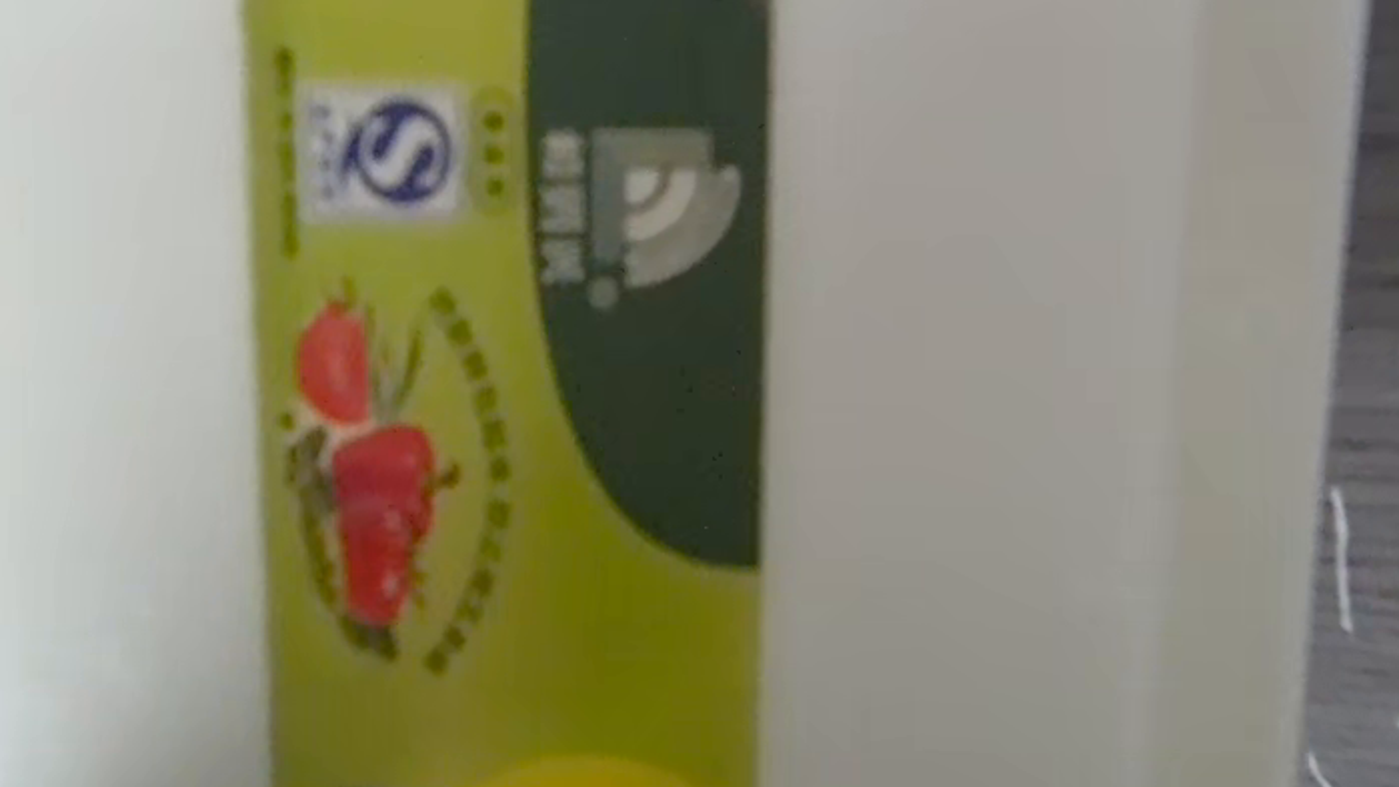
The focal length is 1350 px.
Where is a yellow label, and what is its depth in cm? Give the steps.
Pixel: (501, 1)
Opposite edges: (273, 658), (755, 658)
Apparent size = 755 - 273 = 482 px
Actual size ~ 2.7 cm
Depth = focal length * actual size / apparent size = 1350 * 2.7 / 482 = 7.6 cm
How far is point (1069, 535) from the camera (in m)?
0.074
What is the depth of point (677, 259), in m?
0.072
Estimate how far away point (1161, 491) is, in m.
0.074
